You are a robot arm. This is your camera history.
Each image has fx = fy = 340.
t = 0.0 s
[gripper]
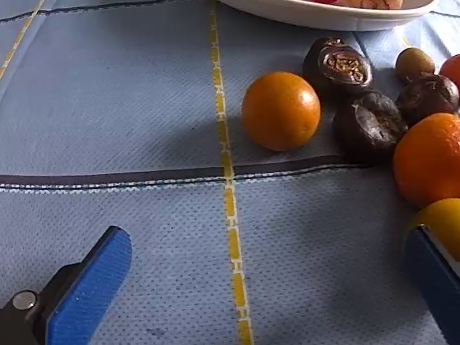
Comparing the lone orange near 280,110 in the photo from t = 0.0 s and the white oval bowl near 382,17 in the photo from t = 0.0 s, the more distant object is the white oval bowl.
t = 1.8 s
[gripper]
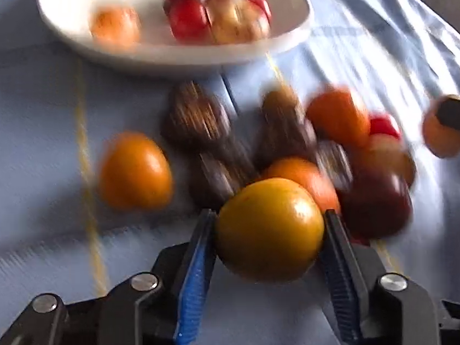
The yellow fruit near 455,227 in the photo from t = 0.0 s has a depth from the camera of 114 mm.
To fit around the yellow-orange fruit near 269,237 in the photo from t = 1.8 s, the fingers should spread 35 mm.
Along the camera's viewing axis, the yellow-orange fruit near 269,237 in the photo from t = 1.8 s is 98 mm out.
